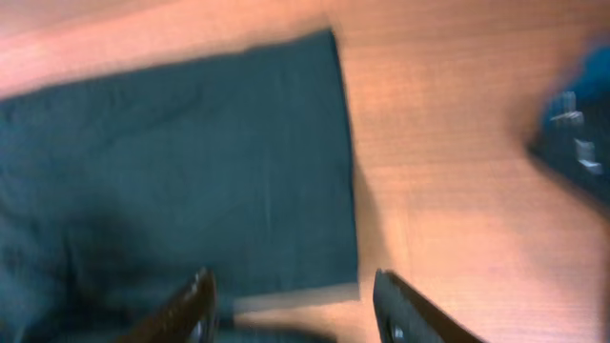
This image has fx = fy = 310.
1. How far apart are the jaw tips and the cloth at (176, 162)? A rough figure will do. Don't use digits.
Twenty-nine centimetres
